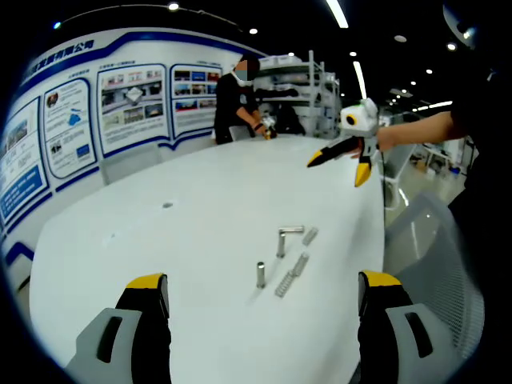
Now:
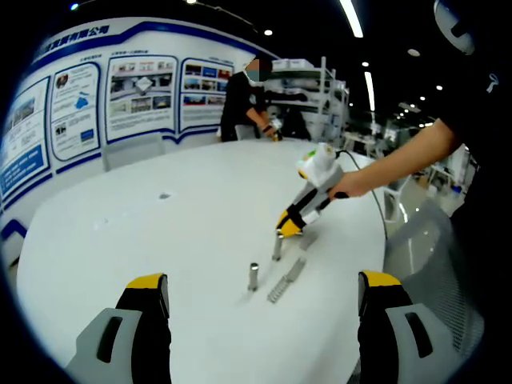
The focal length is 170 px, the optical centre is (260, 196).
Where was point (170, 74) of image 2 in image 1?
[159, 82]
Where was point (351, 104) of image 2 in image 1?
[343, 94]
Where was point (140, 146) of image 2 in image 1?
[137, 157]
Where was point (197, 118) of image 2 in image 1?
[190, 123]
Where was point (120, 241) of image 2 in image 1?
[129, 253]
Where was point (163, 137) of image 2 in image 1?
[159, 144]
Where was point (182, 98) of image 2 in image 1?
[174, 105]
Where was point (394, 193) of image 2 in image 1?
[391, 180]
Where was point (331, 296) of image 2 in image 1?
[335, 287]
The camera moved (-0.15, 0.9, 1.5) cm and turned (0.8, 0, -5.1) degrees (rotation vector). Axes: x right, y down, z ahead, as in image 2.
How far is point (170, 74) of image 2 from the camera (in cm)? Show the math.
Same point in image 1: (159, 82)
Lens distortion: too large to triangulate
Estimated depth ≈ 152.7 cm
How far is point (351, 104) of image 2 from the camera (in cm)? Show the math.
Same point in image 1: (343, 94)
Lens distortion: too large to triangulate
Estimated depth ≈ 390.6 cm
